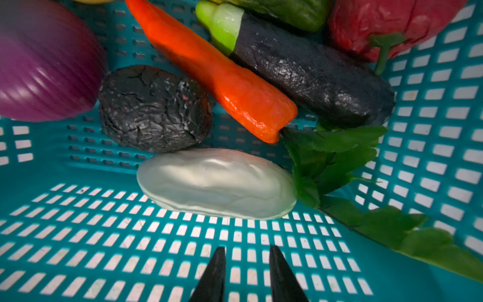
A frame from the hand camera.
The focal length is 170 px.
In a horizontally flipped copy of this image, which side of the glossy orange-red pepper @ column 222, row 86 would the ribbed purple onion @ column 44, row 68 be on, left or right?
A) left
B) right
B) right

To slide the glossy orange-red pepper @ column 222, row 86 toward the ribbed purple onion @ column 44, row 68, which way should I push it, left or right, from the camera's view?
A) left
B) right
A) left

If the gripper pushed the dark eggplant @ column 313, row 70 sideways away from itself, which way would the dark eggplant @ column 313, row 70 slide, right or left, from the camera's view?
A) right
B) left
A) right

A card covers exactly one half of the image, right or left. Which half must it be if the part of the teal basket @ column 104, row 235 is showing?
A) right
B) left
A) right

